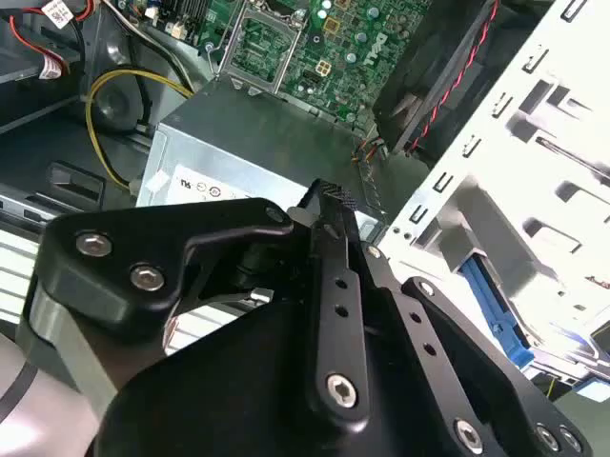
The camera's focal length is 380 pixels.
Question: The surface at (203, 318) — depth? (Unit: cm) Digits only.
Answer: 50.4

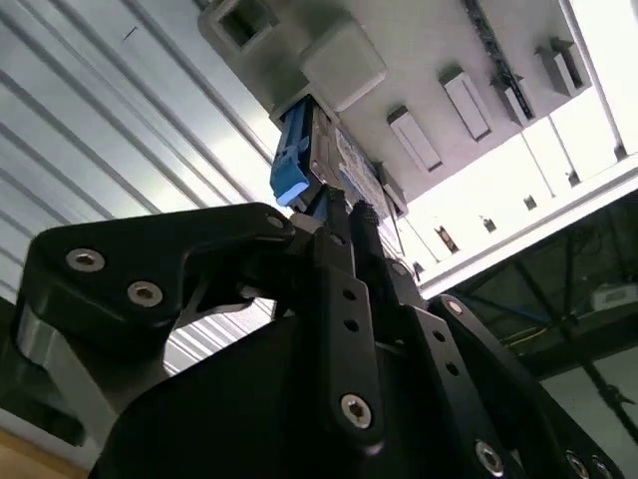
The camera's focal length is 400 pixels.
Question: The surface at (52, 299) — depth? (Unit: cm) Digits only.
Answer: 6.5

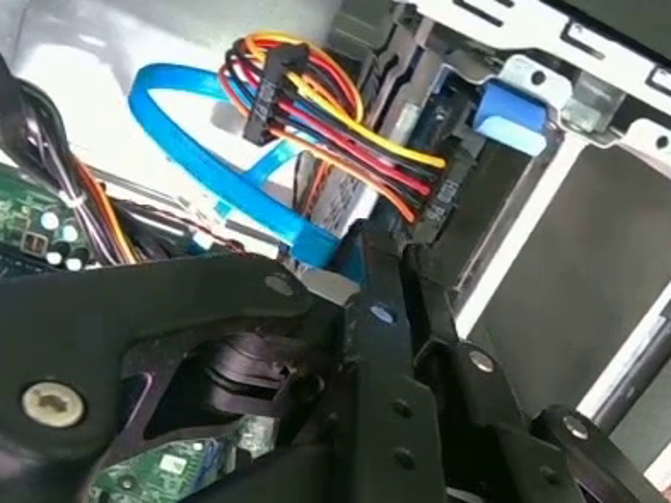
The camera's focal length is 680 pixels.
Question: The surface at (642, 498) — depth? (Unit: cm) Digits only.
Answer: 10.2

